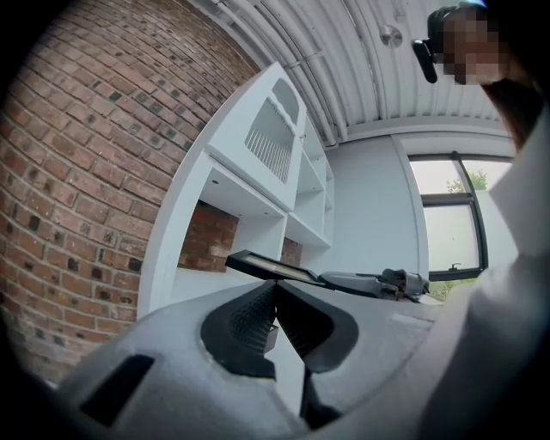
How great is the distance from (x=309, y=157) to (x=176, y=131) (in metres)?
0.88

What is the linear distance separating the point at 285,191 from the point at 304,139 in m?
0.64

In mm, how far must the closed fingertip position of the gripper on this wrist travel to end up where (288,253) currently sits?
938

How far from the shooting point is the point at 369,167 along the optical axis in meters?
1.25

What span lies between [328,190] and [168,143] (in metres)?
1.15

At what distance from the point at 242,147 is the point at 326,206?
3.019ft

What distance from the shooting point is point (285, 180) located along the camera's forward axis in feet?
1.27

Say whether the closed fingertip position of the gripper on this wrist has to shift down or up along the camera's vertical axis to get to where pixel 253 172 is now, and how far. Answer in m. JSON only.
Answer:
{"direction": "up", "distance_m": 0.154}

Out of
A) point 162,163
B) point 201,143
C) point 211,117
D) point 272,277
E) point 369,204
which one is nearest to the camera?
point 272,277

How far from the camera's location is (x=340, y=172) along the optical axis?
1.43 meters

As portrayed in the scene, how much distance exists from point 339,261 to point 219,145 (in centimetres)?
117.0

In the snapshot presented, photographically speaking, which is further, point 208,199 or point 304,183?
point 304,183

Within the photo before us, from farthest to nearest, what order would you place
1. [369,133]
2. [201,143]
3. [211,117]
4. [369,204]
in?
[369,133] → [369,204] → [211,117] → [201,143]

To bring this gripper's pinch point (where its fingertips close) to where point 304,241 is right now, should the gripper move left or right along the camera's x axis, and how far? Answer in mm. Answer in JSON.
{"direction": "right", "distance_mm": 195}

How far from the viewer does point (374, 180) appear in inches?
46.42

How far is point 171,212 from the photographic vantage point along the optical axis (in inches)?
6.42

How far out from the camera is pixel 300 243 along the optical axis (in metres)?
1.02

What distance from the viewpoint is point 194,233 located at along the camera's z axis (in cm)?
45.5

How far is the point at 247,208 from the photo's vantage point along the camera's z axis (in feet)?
1.31

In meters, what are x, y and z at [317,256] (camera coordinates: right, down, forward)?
(0.340, 0.304, 0.983)

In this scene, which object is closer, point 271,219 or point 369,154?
point 271,219

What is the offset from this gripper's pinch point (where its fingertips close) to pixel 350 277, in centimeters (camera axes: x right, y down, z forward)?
(9.9, 3.0, 4.9)

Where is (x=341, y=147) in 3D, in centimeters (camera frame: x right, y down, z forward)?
(91.7, -98.0, 153.7)

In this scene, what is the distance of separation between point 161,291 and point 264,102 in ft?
1.69

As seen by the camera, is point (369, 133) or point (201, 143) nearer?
point (201, 143)

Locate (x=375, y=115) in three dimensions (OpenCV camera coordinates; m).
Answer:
(1.345, -1.373, 1.184)

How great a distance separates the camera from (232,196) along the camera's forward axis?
328 millimetres
